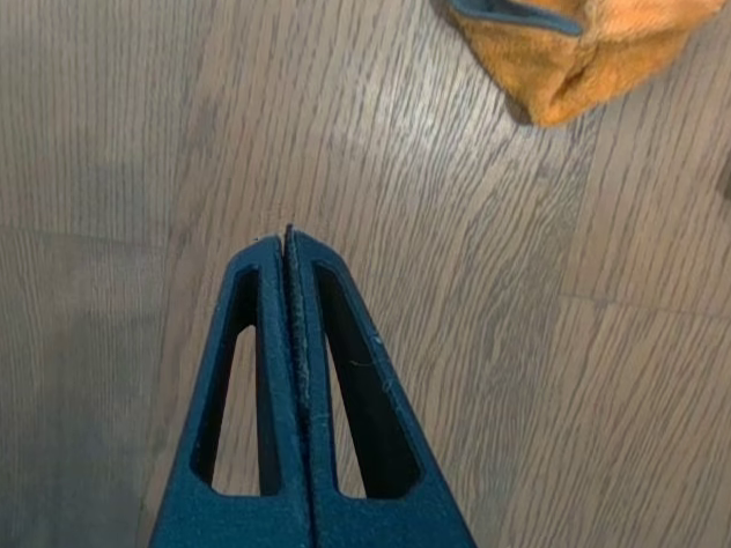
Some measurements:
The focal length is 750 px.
The distance between the lens and pixel <123, 318> is 46.8 cm.
Looking through the camera, pixel <559, 42> is about 42.8 cm away.
The z-distance from the camera to pixel <382, 38> is 45.7 cm.
The scene depth at pixel <342, 124> is 46.4 cm.
distance from pixel <591, 35> to pixel <656, 47> is roughly 4.7 cm
Pixel <591, 35> lies at roughly 41.8 cm from the camera.
The distance from pixel <95, 76> to pixel <342, 124> is 15.5 cm.
